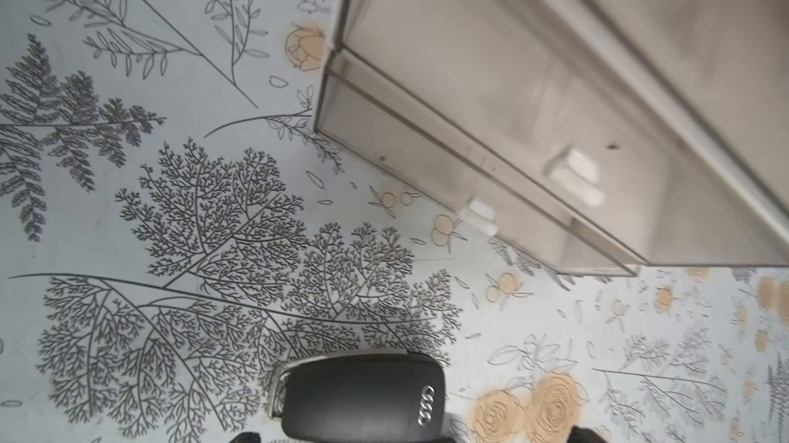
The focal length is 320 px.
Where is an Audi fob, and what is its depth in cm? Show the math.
Location: (358, 398)
Edges: (269, 397), (444, 397)
Size in pixels = 444 - 269 = 175 px
Actual size ≈ 7.1 cm
Distance = focal length · actual size / size in pixels = 320 · 7.1 / 175 = 13.0 cm
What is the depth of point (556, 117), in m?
0.08
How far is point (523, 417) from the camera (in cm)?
17.6
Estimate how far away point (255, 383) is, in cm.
12.5
